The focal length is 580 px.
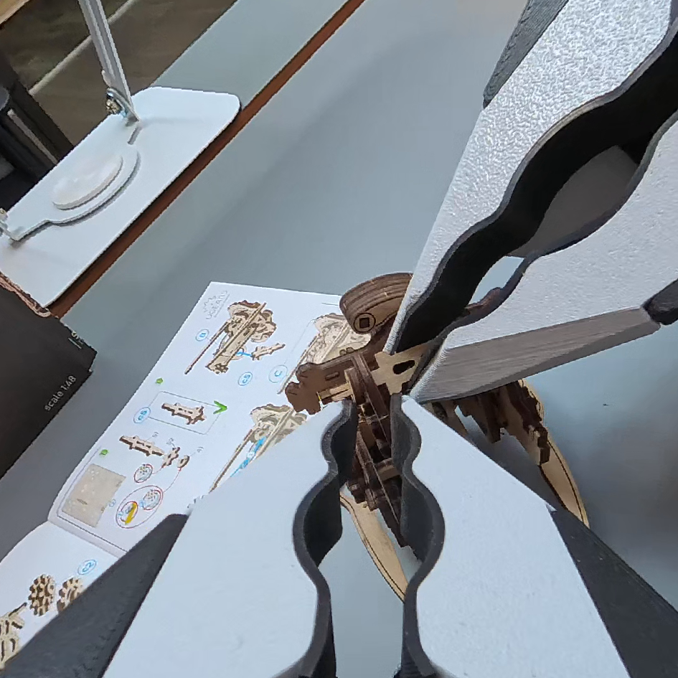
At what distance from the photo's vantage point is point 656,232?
11.0cm

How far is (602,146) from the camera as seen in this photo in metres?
0.13

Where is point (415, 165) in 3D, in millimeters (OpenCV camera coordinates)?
(44, -87, 334)

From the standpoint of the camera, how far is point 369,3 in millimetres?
491

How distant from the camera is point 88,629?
72 millimetres

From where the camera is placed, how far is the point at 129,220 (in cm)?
42.7

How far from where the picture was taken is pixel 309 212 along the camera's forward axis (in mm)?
349

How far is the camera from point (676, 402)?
0.18 meters

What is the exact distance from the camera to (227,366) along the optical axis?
0.29m

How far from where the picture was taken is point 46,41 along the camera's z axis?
427.1cm
